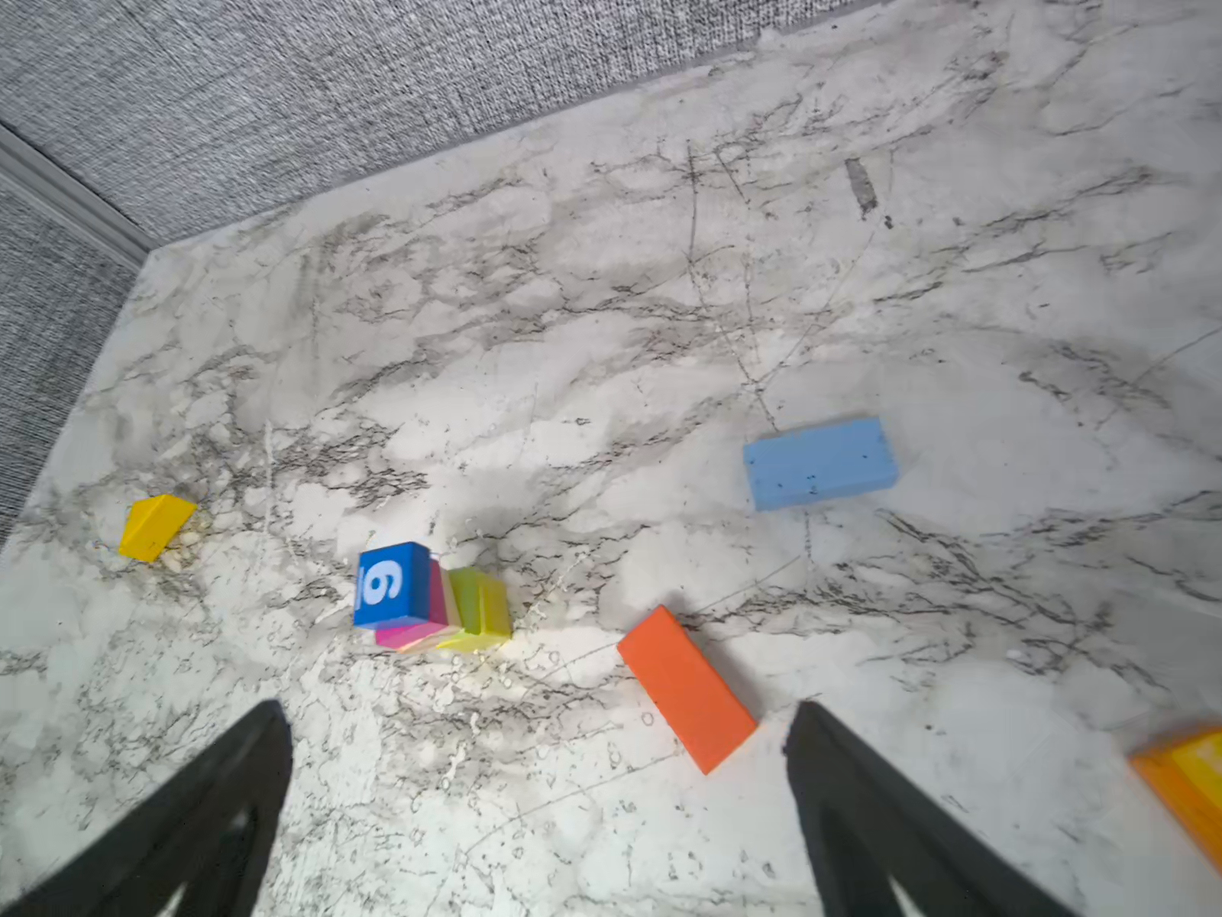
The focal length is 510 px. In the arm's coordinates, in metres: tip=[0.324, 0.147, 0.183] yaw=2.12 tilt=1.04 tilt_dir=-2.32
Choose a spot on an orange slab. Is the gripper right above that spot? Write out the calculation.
Orange slab: at (701, 708)
Where the gripper would land: (685, 742)
Gap right in the picture ≈ 0.009 m
Gap up in the picture ≈ 0.012 m
Picture right, in the arm's axes = (cos(yaw), sin(yaw)) = (cos(2.12), sin(2.12)) = (-0.522, 0.853)
Picture up, in the arm's axes = (-sin(yaw), cos(yaw)) = (-0.853, -0.522)
Move = gap right * picture right + gap up * picture up = 0.009 * (-0.522, 0.853) + 0.012 * (-0.853, -0.522) = (-0.015, 0.001) m
New position = tip + move = (0.324, 0.147) + (-0.015, 0.001) = (0.309, 0.148) m
Distance to move = sqrt((-0.015)^2 + 0.001^2) = 0.015 m
Lined up (within 0.02 m)? 0.015 < 0.02, so yes
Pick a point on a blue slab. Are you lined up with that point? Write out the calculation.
Blue slab: at (823, 463)
Where the gripper would land: (685, 742)
Gap right in the picture ≈ 0.079 m
Gap up in the picture ≈ 0.105 m
Picture right, in the arm's axes = (cos(yaw), sin(yaw)) = (cos(2.12), sin(2.12)) = (-0.522, 0.853)
Picture up, in the arm's axes = (-sin(yaw), cos(yaw)) = (-0.853, -0.522)
Move = gap right * picture right + gap up * picture up = 0.079 * (-0.522, 0.853) + 0.105 * (-0.853, -0.522) = (-0.131, 0.013) m
New position = tip + move = (0.324, 0.147) + (-0.131, 0.013) = (0.193, 0.160) m
Distance to move = sqrt((-0.131)^2 + 0.013^2) = 0.132 m
Lined up (within 0.02 m)? 0.132 >= 0.02, so no
